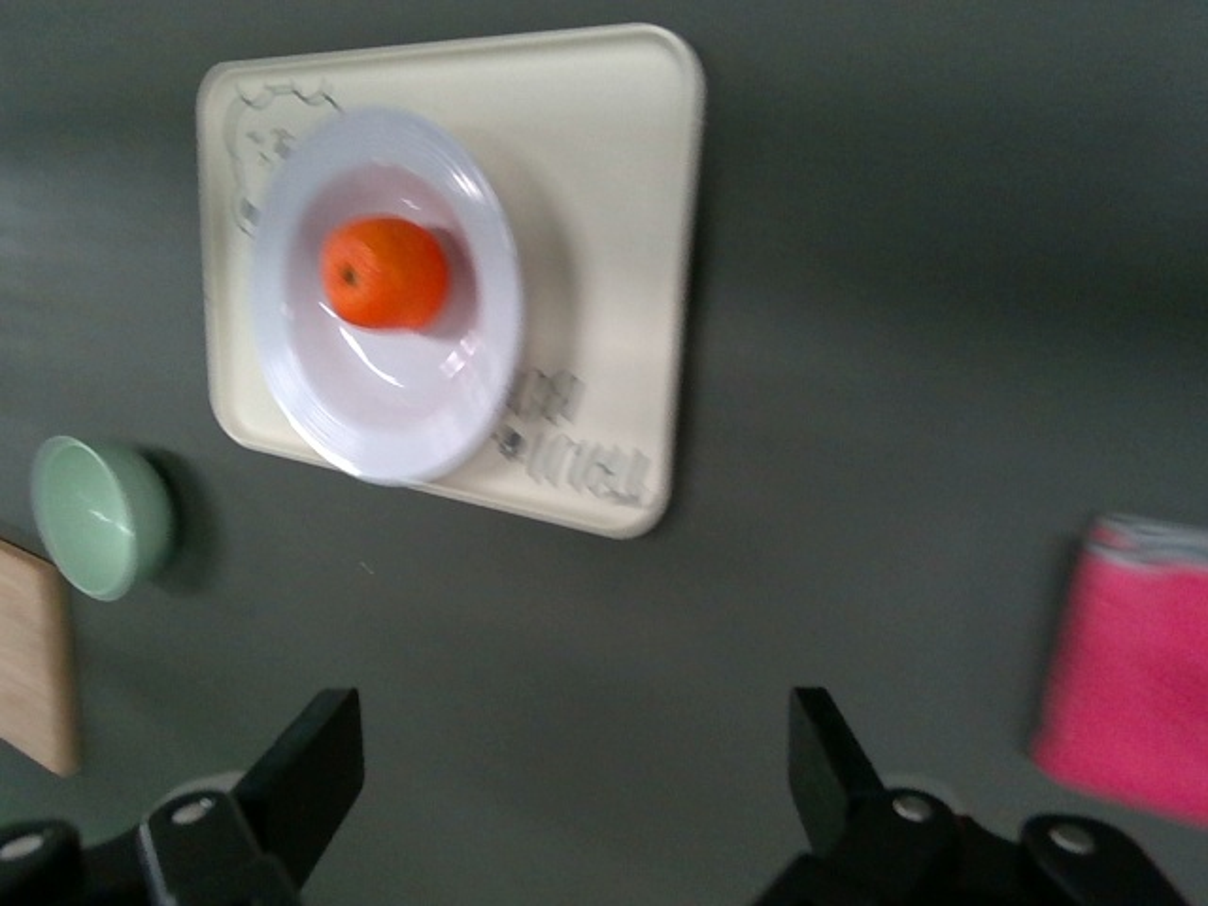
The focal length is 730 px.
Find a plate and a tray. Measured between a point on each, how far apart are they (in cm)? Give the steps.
Plate: pixel (302, 385), depth ≈ 48.7 cm
Tray: pixel (633, 208), depth ≈ 38.7 cm
Difference across the image ≈ 23.3 cm
Depth difference = 48.7 − 38.7 = 10.0 cm
Straight-line distance = √(difference across the image² + depth difference²) = √(23.3² + 10.0²) = 25.4 cm
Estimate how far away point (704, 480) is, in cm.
39.3
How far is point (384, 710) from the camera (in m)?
0.546
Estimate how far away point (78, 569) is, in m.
0.630
